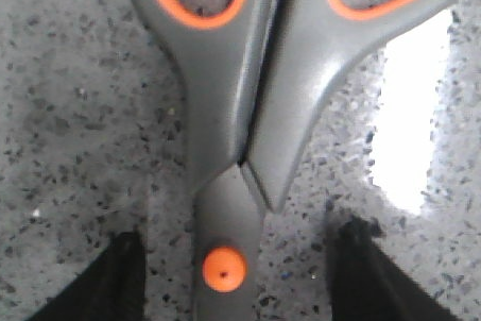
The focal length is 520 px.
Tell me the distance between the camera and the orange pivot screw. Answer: 12.0 centimetres
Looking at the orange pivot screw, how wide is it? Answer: 1.0 centimetres
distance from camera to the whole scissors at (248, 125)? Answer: 12.1 centimetres
